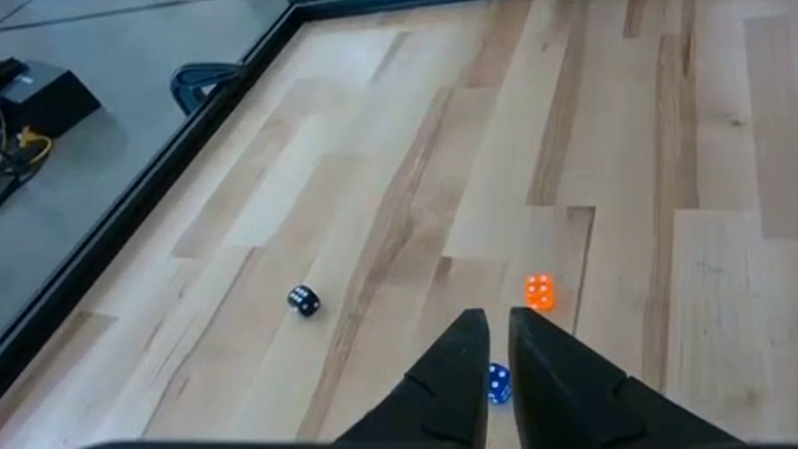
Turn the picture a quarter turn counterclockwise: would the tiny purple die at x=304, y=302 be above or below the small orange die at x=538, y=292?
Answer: below
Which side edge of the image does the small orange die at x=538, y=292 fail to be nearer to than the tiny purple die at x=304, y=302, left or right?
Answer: left
